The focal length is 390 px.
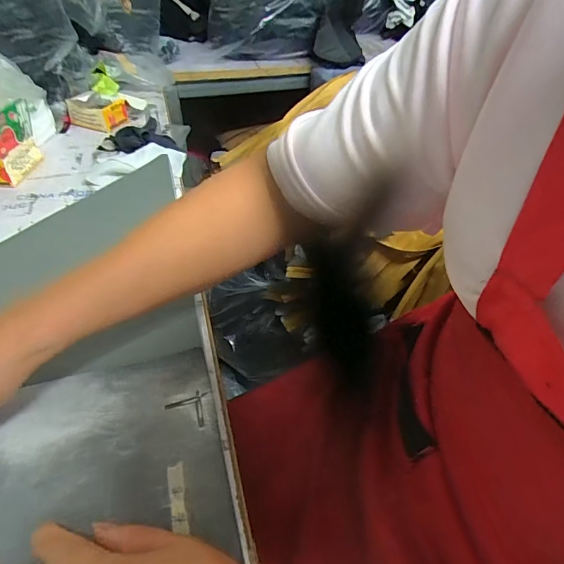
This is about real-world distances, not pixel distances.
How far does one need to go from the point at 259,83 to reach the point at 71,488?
1124mm

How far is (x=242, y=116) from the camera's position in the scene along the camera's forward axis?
1307 millimetres

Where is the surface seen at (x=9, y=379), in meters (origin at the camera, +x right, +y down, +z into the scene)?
(-0.176, 0.063, 0.254)

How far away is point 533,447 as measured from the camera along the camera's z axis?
23.7 centimetres

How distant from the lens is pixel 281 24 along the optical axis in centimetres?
110.3

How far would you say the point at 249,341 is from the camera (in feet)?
2.552

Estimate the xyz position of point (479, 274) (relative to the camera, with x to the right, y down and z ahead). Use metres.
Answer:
(0.117, -0.004, 0.232)

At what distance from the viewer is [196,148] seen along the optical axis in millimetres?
1412

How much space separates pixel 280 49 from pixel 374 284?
84.3cm

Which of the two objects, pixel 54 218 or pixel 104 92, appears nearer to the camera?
pixel 54 218

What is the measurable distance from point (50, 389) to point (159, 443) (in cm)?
10.4

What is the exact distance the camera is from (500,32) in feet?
0.612

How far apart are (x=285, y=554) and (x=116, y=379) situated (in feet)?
0.768

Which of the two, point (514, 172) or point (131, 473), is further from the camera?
point (131, 473)

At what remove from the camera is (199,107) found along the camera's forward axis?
3.789ft

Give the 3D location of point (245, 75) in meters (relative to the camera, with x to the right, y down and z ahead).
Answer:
(-0.104, -0.591, 1.123)

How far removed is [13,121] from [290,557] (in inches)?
26.85

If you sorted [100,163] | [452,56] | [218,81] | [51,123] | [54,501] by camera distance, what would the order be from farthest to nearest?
[218,81] → [51,123] → [100,163] → [54,501] → [452,56]

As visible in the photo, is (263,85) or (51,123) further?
(263,85)

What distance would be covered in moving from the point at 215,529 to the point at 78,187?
548mm

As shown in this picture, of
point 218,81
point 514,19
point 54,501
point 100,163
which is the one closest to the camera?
point 514,19

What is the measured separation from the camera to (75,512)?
0.251 m

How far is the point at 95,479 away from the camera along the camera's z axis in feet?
0.872
